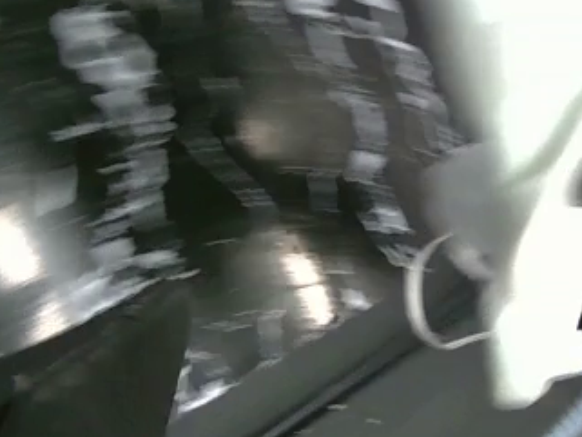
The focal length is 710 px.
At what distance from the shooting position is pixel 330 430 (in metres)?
0.404

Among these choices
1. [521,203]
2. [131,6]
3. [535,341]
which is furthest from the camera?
[131,6]

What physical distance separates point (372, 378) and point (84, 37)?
0.244 meters

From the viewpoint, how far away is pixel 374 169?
43.1 cm

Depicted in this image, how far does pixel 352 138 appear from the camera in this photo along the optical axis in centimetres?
42.5

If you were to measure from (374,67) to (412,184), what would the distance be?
7.7 centimetres

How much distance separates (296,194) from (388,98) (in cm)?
9.2

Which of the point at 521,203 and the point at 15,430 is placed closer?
the point at 15,430

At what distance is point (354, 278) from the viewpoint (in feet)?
1.378

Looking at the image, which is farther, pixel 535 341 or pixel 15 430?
pixel 535 341

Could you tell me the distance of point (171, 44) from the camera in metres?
0.372

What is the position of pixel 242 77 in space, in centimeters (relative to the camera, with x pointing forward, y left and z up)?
(39.1, 2.6, 7.7)

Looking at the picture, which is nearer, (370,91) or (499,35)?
(499,35)

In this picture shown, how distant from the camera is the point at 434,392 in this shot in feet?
1.448

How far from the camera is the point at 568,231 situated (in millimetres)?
201

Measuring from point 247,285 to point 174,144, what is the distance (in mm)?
83

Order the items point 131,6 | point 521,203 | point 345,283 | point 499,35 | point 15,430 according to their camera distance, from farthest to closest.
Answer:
point 345,283 > point 131,6 > point 521,203 > point 499,35 > point 15,430

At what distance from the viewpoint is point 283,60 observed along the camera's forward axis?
0.405m

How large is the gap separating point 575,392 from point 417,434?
6.05 inches

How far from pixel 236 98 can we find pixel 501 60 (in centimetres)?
24.3

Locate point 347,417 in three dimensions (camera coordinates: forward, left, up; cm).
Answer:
(40.9, -3.3, -11.5)

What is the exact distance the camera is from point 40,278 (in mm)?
336

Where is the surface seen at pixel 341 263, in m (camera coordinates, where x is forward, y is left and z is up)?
(0.416, -0.030, -0.027)
